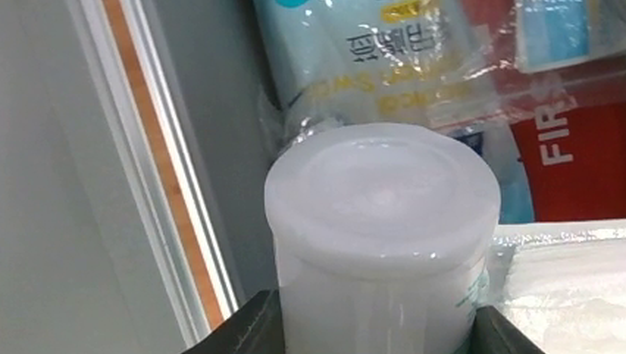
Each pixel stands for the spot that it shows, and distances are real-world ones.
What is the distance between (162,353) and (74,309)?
0.094 feet

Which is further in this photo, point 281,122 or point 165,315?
point 281,122

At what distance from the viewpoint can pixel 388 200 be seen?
0.388 feet

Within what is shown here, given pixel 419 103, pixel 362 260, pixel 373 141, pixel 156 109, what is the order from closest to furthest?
pixel 362 260 < pixel 373 141 < pixel 156 109 < pixel 419 103

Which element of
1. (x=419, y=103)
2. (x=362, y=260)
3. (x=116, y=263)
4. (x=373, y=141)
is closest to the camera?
(x=362, y=260)

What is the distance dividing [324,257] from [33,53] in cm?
11.9

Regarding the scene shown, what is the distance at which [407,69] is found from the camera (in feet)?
0.781

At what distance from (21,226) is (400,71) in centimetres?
13.7

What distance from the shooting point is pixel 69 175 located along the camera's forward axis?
0.191 metres

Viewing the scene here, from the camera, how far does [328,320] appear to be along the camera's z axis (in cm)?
12.1

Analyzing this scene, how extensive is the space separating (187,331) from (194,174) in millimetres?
45

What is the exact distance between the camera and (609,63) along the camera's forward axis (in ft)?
0.767

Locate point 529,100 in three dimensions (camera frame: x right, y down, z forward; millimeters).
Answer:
(83, -29, 239)

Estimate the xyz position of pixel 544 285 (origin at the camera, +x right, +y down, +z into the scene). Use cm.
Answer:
(5.2, 2.4, 13.7)

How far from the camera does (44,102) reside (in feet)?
0.616

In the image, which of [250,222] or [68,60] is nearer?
[68,60]

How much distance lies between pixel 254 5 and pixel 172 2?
6.7cm

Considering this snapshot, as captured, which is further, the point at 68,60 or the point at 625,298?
the point at 68,60

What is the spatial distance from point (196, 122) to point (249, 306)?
0.066 m

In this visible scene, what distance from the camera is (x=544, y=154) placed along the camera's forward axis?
0.844 ft

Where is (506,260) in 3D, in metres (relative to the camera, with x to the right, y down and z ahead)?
(0.043, 0.019, 0.136)

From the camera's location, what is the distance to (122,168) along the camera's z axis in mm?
175

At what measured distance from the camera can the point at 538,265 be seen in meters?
0.136
